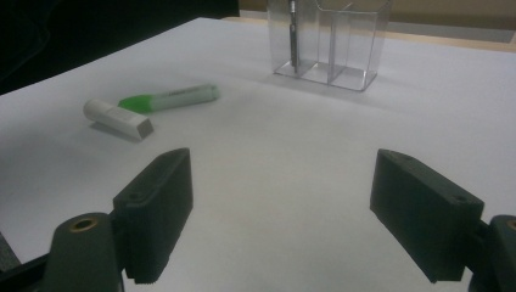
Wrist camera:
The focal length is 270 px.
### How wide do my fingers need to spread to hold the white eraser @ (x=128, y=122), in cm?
My estimate is 2.2 centimeters.

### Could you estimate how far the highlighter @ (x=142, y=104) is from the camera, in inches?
Approximately 12.4 inches.

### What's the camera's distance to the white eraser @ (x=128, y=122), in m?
Looks like 0.270 meters.

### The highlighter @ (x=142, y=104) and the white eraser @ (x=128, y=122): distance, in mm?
approx 53 millimeters

